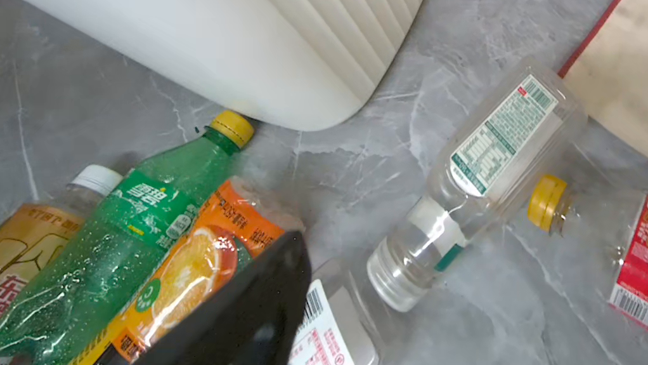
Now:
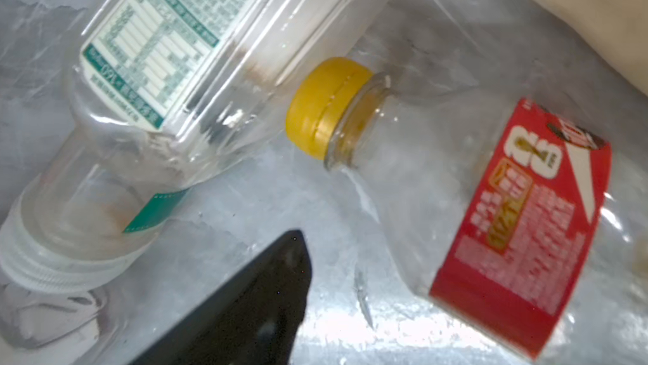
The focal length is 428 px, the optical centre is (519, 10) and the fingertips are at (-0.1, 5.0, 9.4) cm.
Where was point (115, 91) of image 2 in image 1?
[464, 175]
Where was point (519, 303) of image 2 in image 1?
out of view
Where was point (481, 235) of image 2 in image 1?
[643, 242]
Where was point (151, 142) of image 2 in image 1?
[476, 203]
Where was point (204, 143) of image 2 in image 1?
[493, 210]
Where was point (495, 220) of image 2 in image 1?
out of view
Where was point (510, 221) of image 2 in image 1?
out of view
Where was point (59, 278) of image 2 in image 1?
[398, 294]
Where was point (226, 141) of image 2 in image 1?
[501, 212]
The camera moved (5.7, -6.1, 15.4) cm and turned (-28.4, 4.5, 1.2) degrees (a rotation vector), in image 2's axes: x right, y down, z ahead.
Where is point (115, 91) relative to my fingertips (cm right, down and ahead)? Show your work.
Same point in image 1: (464, 175)
Lens distortion: small
With the camera's turn undone = (464, 175) rotated by (28.4, -4.5, -1.2) degrees = (434, -43)
Disparity in x = 434 - 115 = 319 px
Pixels from centre = 434 - 519 = -85 px
Depth = (focal length · move right - pixels from centre · move ahead) / disparity = (428 · 5.7 - (-85) · 15.4) / 319 = (2439.6 - (-1309)) / 319 = 3748.6 / 319 = 11.8 cm
Right of the camera = (x - centre x) · depth / focal length = (115 - 519) · 11.8 / 428 = -11.1 cm
Down from the camera = (y - centre y) · depth / focal length = (91 - 10) · 11.8 / 428 = 2.2 cm
Offset = (right, down, depth) - fingertips = (-11.1, 2.2, 11.8) - (-0.1, 5.0, 9.4) = (-11.0, -2.8, 2.4) cm
If I closed now, would that point be between the fingertips? no
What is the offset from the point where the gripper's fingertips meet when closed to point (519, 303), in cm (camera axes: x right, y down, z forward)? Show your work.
Same point in image 1: out of view, so can't triangulate
Estimated depth ≈ 10.3 cm
Right of the camera ≈ 0.0 cm
Down from the camera ≈ 6.6 cm
Offset = (right, down, depth) - fingertips = (0.0, 6.6, 10.3) - (-0.1, 5.0, 9.4) = (0.1, 1.6, 0.9) cm
If I closed now, would that point be between the fingertips? maybe
